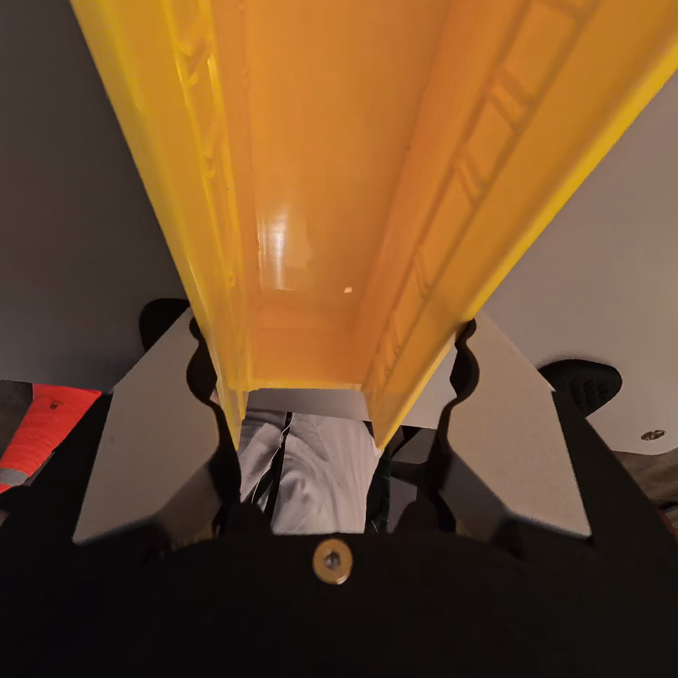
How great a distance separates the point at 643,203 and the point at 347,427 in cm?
56.1

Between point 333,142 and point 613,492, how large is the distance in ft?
0.591

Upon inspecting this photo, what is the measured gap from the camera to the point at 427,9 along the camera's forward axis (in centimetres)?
13.7

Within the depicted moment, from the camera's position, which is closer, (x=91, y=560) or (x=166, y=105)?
(x=91, y=560)

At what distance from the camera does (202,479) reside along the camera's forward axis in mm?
68

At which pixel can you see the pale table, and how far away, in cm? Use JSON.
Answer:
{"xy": [22, 141], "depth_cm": 25.8}

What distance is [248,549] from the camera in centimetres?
5.3

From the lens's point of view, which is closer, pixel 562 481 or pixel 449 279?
pixel 562 481

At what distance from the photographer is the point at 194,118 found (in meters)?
0.090

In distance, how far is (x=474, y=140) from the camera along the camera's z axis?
0.381 feet

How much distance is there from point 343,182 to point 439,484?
168 millimetres

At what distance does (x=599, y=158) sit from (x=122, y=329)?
18.28 inches

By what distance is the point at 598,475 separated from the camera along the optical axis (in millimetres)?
67

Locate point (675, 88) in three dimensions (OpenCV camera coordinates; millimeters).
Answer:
(239, -178, 234)

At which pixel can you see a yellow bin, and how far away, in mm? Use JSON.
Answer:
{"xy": [306, 141], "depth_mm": 172}

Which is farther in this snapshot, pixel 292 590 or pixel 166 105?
pixel 166 105

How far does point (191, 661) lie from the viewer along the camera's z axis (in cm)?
4.3

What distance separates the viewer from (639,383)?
485mm

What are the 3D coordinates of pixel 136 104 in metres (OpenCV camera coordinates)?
(-0.042, -0.048, 0.067)
